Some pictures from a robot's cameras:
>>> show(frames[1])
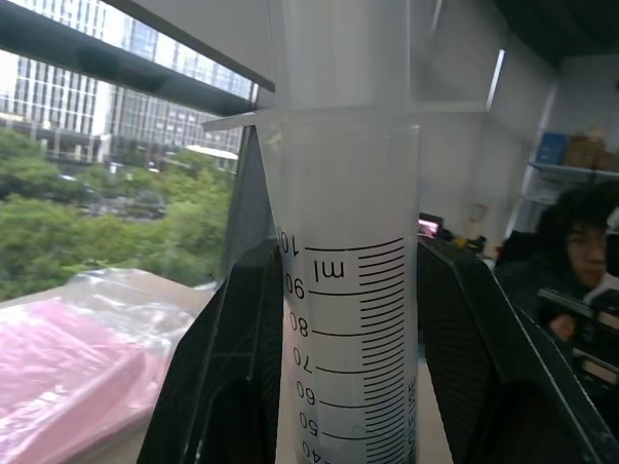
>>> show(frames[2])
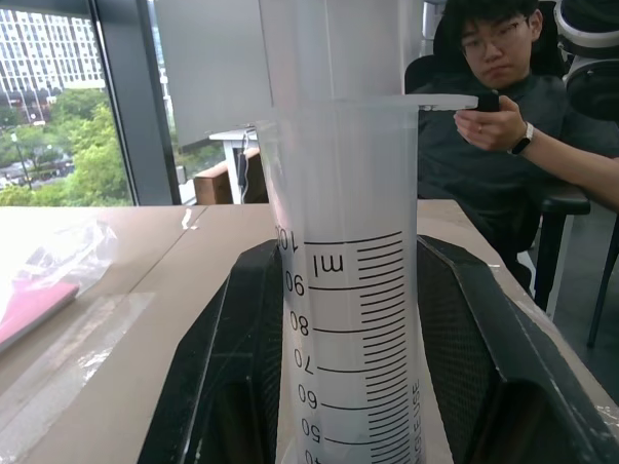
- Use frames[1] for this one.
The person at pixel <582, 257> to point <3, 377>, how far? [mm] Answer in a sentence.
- I'd say 1008 millimetres.
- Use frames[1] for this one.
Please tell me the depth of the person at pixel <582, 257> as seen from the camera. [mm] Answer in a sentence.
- It's about 866 millimetres away.
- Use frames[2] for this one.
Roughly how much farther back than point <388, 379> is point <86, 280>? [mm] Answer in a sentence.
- Point <86, 280> is farther by 314 millimetres.
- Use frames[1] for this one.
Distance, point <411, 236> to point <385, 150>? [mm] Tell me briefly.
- Somewhere around 19 millimetres.
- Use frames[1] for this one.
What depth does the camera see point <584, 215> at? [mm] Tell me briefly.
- Roughly 893 millimetres from the viewpoint.
